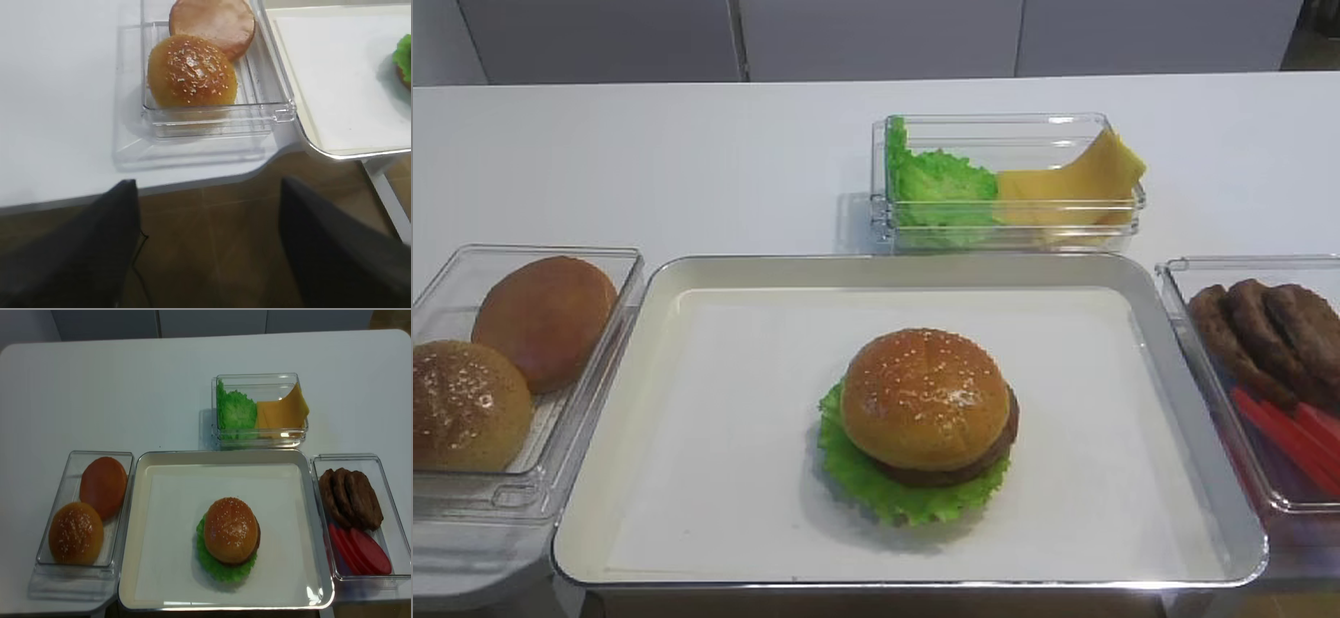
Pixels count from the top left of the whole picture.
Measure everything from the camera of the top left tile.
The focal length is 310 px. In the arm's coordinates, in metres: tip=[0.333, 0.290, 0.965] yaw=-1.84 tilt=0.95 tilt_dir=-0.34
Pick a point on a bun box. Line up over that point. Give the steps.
Bun box: at (212, 109)
Where the gripper would land: (188, 277)
Offset right in the image ~ 0.015 m
Offset up in the image ~ 0.123 m
Image right, in the arm's axes = (cos(yaw), sin(yaw)) = (cos(-1.84), sin(-1.84)) = (-0.266, -0.964)
Image up, in the arm's axes = (-sin(yaw), cos(yaw)) = (0.964, -0.266)
Move = offset right * image right + offset up * image up = 0.015 * (-0.266, -0.964) + 0.123 * (0.964, -0.266) = (0.115, -0.047) m
Target = tip + move = (0.333, 0.290) + (0.115, -0.047) = (0.448, 0.243) m
Length of the move = sqrt(0.115**2 + (-0.047)**2) = 0.124 m
Lined up to begin with (within 0.02 m)? 0.124 >= 0.02, so no
